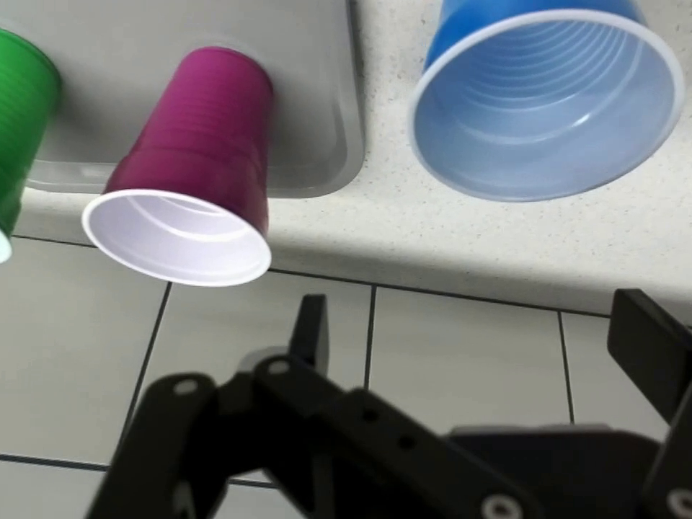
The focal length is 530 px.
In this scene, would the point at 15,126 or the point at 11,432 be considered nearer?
the point at 15,126

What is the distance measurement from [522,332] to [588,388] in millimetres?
83

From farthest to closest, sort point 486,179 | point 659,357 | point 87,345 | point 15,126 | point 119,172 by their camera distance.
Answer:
point 87,345, point 15,126, point 119,172, point 486,179, point 659,357

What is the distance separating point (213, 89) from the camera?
0.287 meters

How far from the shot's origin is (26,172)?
1.031 feet

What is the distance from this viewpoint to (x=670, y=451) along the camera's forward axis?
76mm

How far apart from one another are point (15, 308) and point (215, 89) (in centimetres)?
35.0

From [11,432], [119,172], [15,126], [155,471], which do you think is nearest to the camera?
[155,471]

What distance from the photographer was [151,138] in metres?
0.265

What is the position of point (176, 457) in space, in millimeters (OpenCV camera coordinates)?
(-28, 33, 88)

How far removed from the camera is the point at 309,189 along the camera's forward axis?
0.397 metres

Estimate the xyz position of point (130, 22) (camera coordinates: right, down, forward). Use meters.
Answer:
(-0.121, -0.134, 0.302)

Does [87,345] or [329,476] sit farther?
[87,345]

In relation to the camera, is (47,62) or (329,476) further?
(47,62)

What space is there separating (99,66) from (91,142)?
0.081m

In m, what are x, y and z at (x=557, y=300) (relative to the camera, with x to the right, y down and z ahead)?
(0.222, 0.043, 0.543)

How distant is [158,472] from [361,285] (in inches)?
18.40

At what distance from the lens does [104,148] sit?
40.2 centimetres

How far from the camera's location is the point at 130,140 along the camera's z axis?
1.280 feet

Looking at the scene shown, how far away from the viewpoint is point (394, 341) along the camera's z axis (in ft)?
1.717

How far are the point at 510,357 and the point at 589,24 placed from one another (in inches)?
14.70

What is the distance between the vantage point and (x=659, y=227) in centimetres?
41.8

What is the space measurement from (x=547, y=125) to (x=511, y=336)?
1.147 feet
